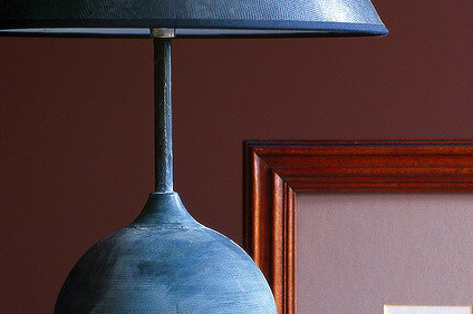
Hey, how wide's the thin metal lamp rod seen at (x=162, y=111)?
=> 1.3 centimetres
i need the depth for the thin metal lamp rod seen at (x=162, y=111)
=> 156.3 centimetres
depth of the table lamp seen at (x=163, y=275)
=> 147.6 centimetres
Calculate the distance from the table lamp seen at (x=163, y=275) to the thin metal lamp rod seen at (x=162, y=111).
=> 14.8 centimetres
